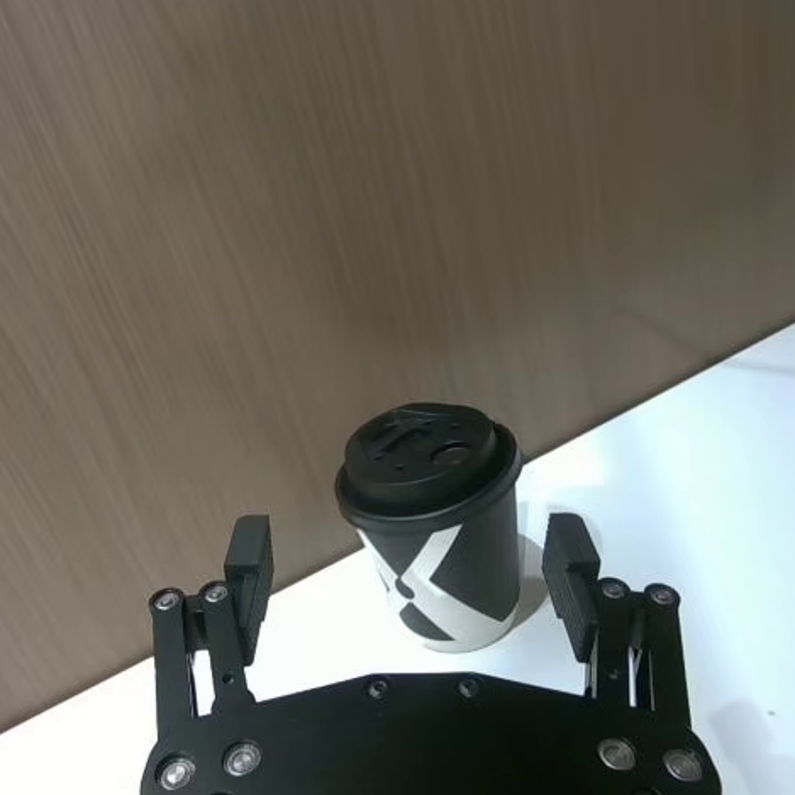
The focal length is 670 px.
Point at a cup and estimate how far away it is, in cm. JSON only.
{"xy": [429, 472], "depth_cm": 29.2}
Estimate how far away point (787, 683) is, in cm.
27.6
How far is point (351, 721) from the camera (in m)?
0.126
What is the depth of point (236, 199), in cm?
34.3
